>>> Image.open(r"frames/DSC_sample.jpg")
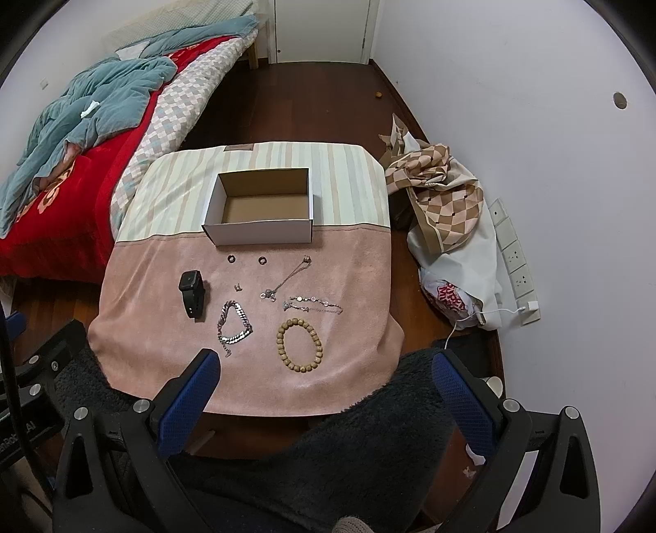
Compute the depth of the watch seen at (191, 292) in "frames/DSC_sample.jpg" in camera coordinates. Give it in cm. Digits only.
35.4
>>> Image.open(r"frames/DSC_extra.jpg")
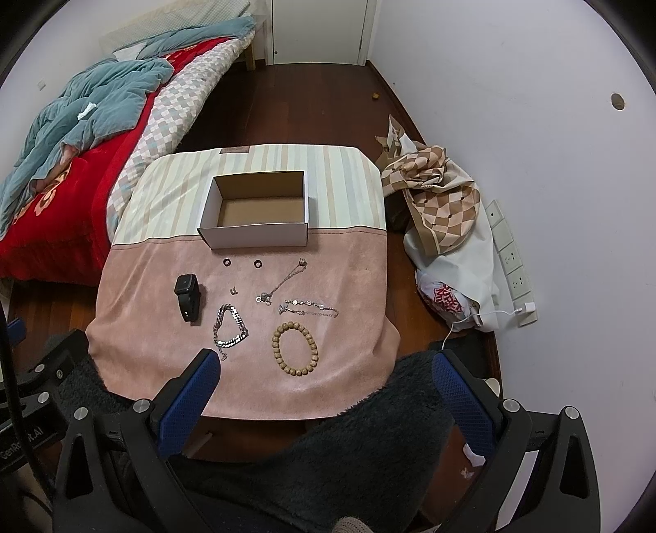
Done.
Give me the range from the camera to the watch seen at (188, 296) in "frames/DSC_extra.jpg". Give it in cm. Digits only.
35.1
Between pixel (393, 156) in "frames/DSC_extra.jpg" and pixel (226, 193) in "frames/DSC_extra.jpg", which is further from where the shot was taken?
pixel (393, 156) in "frames/DSC_extra.jpg"
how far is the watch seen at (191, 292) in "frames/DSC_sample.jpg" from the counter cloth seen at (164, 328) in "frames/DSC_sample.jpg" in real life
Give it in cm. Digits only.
9.7
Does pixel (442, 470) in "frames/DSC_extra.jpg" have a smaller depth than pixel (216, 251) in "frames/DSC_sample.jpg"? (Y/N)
N
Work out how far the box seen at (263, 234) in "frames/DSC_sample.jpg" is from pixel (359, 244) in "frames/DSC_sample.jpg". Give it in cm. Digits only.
17.2
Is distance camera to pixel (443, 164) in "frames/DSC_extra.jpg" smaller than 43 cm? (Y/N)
N
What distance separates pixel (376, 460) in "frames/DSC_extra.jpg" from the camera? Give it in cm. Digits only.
26.9
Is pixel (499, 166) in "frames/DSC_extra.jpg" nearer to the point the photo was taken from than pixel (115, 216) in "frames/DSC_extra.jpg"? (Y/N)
N
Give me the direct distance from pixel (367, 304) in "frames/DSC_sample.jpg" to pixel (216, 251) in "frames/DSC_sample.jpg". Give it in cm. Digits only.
28.5
